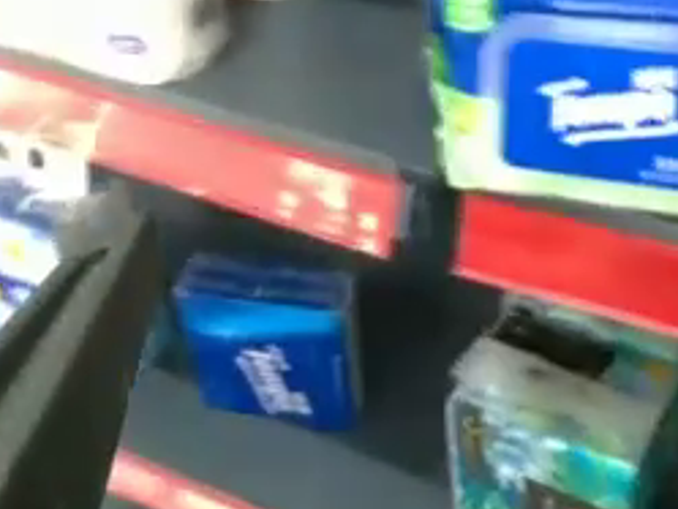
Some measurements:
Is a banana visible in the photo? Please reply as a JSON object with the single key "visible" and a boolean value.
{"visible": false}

With the wet wipes pack at pixel (643, 91) as zero, what's the depth of pixel (268, 281)?
roughly 0.413m

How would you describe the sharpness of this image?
Blurry and lacking fine detail

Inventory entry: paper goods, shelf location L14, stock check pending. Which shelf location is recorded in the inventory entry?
L14

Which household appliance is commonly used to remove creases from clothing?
An iron

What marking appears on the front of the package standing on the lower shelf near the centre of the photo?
It bears slanted white lettering on its front.

